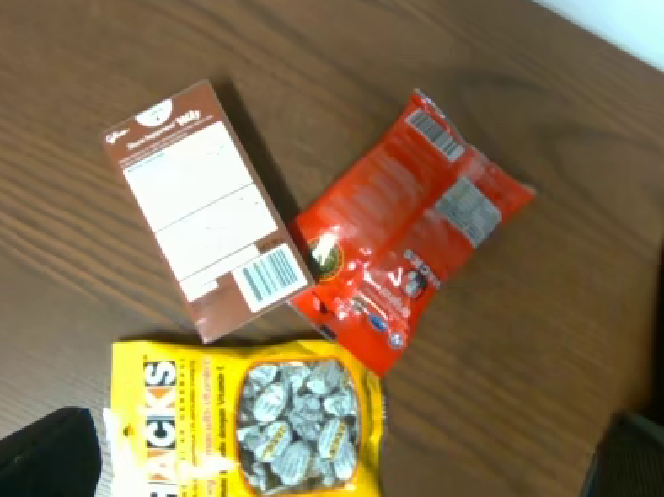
### If the red packet at pixel [395, 228] were shoved sideways into the yellow packet at pixel [245, 423], which side of the red packet at pixel [395, 228] would take the hit, left or right, as the camera sees it?
left

### After releasing the red packet at pixel [395, 228], which way in the camera image should the wrist move to get to the yellow packet at pixel [245, 423], right or left?
left

### After mirroring the image left-to-right, which would appear higher, the yellow packet at pixel [245, 423] or the red packet at pixel [395, 228]?
the red packet

